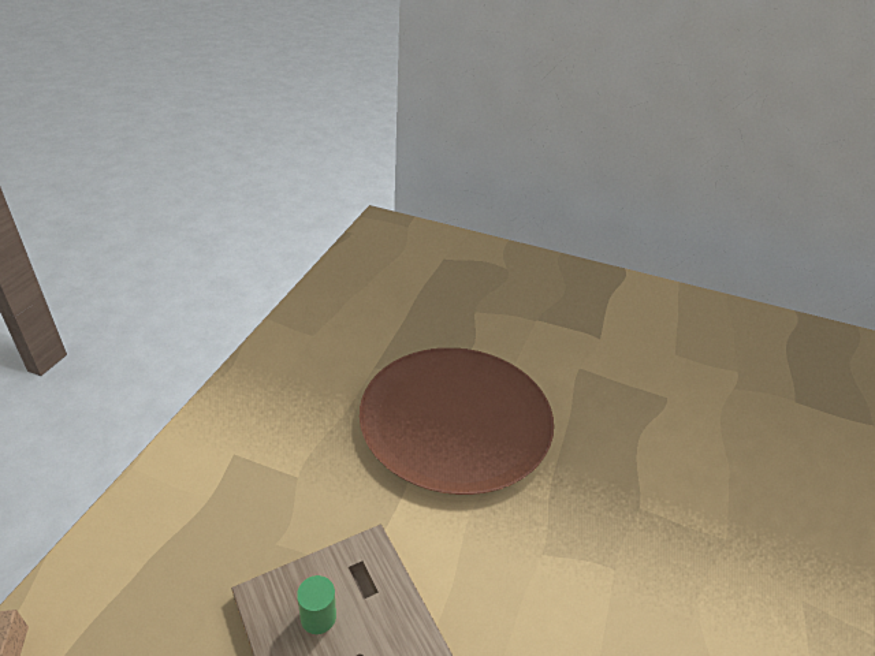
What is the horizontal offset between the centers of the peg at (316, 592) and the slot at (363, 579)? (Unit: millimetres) Around 30 mm
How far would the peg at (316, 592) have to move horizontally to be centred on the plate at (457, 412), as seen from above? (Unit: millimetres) Around 164 mm
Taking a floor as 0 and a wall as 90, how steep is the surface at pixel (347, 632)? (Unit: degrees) Around 0°
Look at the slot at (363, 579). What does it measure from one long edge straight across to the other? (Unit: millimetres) Around 9 mm
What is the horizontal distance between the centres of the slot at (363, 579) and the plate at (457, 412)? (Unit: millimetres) Around 136 mm
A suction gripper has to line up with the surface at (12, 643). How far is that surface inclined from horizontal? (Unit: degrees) Around 89°
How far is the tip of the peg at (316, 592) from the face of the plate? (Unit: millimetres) Around 24 mm
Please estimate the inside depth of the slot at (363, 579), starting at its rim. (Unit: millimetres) Around 9 mm
